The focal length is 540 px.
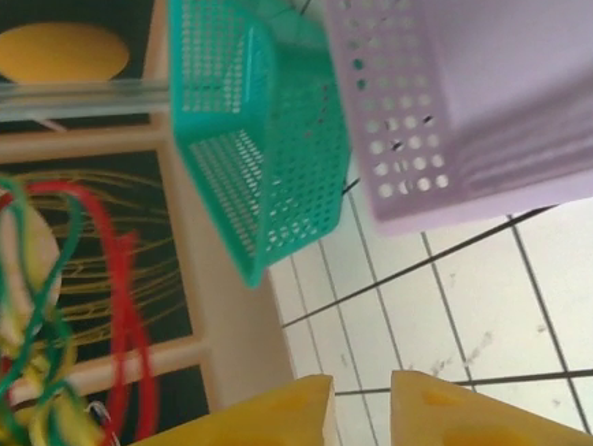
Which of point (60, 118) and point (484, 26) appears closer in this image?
point (484, 26)

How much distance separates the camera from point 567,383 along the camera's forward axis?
0.322m

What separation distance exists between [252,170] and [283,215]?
0.209 meters

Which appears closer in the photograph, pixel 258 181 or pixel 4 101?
pixel 258 181

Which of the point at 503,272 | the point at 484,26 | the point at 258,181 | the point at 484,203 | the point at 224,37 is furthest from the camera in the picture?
the point at 224,37

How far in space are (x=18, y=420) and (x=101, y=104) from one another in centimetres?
78.1

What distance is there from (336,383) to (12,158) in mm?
580

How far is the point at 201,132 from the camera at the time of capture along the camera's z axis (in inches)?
29.94

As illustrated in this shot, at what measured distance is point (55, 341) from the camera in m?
0.180

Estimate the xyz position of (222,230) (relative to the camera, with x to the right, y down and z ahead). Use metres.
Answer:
(-0.081, 0.008, 0.607)

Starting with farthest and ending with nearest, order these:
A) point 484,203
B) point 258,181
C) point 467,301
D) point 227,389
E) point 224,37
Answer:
1. point 227,389
2. point 224,37
3. point 258,181
4. point 467,301
5. point 484,203

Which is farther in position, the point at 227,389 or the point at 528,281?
the point at 227,389

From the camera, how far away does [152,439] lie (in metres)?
0.072

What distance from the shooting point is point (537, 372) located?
13.54 inches

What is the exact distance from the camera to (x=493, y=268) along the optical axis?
367mm

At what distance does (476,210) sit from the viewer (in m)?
0.255

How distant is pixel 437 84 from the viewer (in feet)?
1.235

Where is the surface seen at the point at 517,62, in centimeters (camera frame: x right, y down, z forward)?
(13.5, -9.8, 31.4)

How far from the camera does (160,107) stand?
91.6cm

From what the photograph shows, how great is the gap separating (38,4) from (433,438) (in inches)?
29.90

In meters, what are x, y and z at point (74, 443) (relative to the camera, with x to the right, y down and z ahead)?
(-0.067, 0.067, 0.174)

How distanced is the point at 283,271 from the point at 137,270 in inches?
9.60

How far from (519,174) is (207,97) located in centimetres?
53.2
